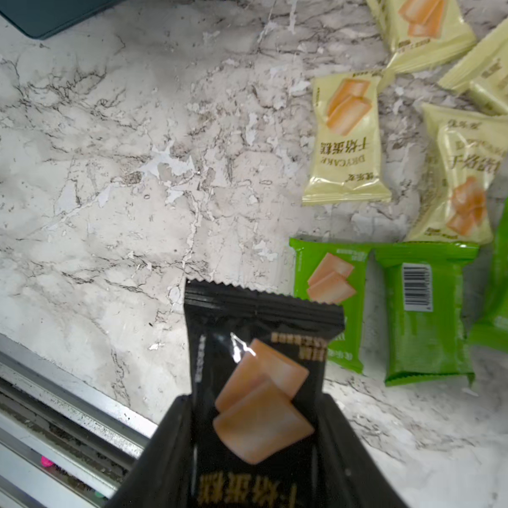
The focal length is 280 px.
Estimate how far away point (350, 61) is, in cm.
20.1
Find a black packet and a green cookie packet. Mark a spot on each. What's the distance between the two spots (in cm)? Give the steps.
Black packet: pixel (233, 316), depth: about 8.3 cm
Green cookie packet: pixel (422, 267), depth: about 16.5 cm
Offset in the image plane: about 10.7 cm
Depth offset = 16.5 - 8.3 = 8.2 cm
Total distance = sqrt(offset in the image plane^2 + depth offset^2) = sqrt(10.7^2 + 8.2^2) = 13.5 cm
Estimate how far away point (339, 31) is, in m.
0.204
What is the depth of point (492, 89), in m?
0.162
